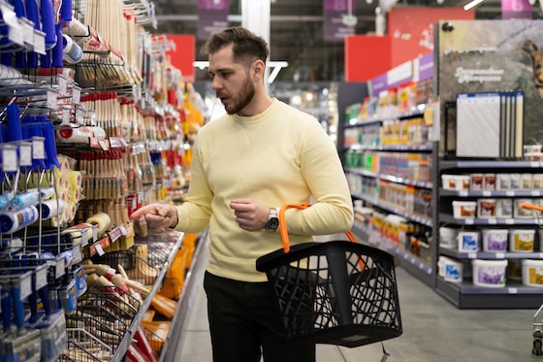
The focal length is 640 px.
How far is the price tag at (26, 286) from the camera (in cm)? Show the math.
Edges: (25, 273), (25, 298)
Physical size ≈ 6.7 cm
Size in pixels = 298 − 273 = 25 px
Distance from the camera = focal length × physical size ÷ size in pixels = 640 × 6.7 ÷ 25 = 171.5 cm
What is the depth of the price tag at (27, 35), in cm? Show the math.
Edges: (24, 18), (31, 49)
Physical size ≈ 8.8 cm
Size in pixels = √((31 − 24)² + (49 − 18)²) = 32 px
Distance from the camera = focal length × physical size ÷ size in pixels = 640 × 8.8 ÷ 32 = 176.0 cm
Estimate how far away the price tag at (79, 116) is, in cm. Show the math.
Edges: (79, 108), (79, 125)
Physical size ≈ 7.0 cm
Size in pixels = 125 − 108 = 17 px
Distance from the camera = focal length × physical size ÷ size in pixels = 640 × 7.0 ÷ 17 = 263.5 cm
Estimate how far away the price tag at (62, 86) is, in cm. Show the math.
Edges: (61, 74), (63, 95)
Physical size ≈ 7.1 cm
Size in pixels = √((63 − 61)² + (95 − 74)²) = 21 px
Distance from the camera = focal length × physical size ÷ size in pixels = 640 × 7.1 ÷ 21 = 216.4 cm
